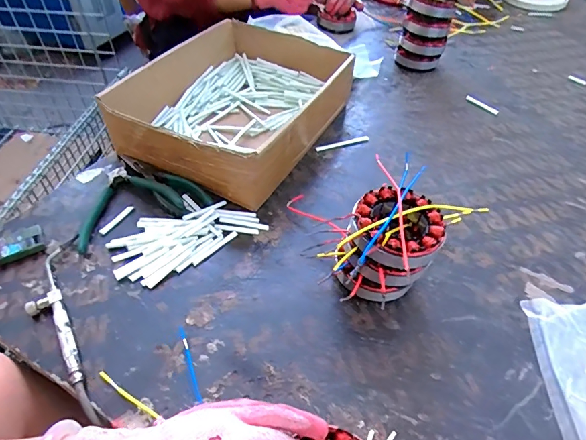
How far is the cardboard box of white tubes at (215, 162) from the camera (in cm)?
61.2
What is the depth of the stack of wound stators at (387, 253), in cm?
40.7
